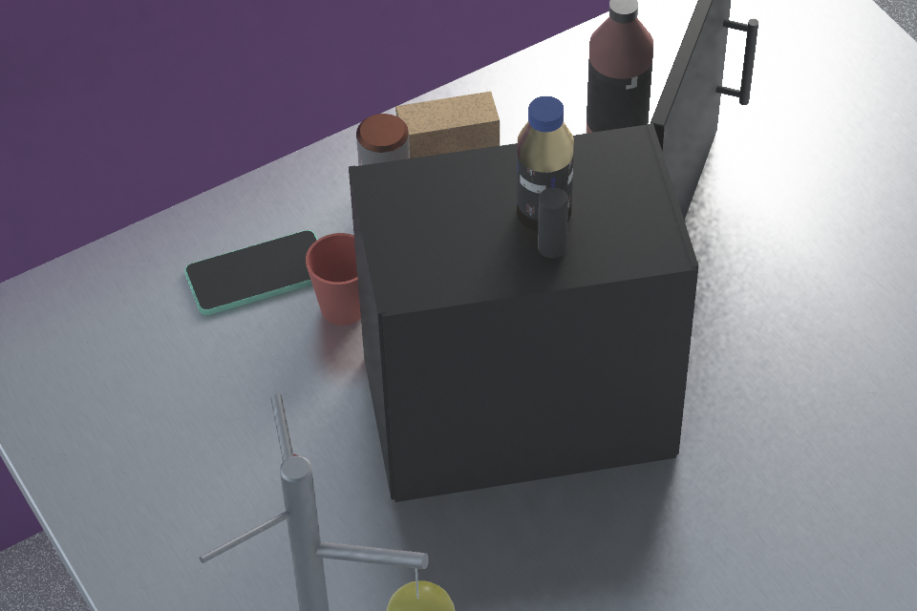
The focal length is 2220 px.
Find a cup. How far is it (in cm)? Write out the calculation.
Pixel: (335, 278)
Edges: (328, 234), (336, 324)
Span in pixels = sqrt((336 - 328)^2 + (324 - 234)^2) = 90 px
Actual span ≈ 9.1 cm
Distance = focal length * actual span / span in pixels = 2220 * 9.1 / 90 = 224.5 cm
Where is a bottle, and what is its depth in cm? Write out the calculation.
Pixel: (619, 71)
Edges: (588, 65), (652, 68)
Span in pixels = sqrt((652 - 588)^2 + (68 - 65)^2) = 64 px
Actual span ≈ 6.7 cm
Distance = focal length * actual span / span in pixels = 2220 * 6.7 / 64 = 232.4 cm
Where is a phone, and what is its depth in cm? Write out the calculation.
Pixel: (250, 273)
Edges: (192, 291), (304, 258)
Span in pixels = sqrt((304 - 192)^2 + (291 - 258)^2) = 117 px
Actual span ≈ 12.1 cm
Distance = focal length * actual span / span in pixels = 2220 * 12.1 / 117 = 229.6 cm
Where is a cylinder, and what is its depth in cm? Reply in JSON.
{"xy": [552, 222], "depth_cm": 189.7}
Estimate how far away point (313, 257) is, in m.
2.226
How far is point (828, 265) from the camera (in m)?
2.295
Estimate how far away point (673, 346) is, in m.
2.005
